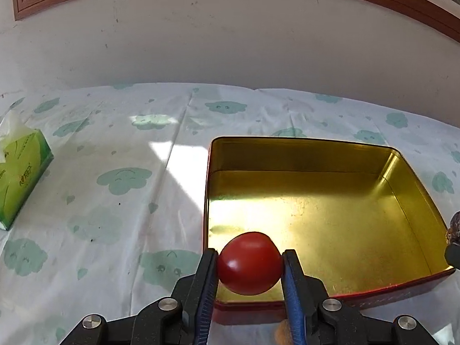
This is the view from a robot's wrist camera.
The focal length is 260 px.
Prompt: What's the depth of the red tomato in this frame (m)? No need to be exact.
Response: 0.11 m.

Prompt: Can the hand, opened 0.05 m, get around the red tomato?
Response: Yep.

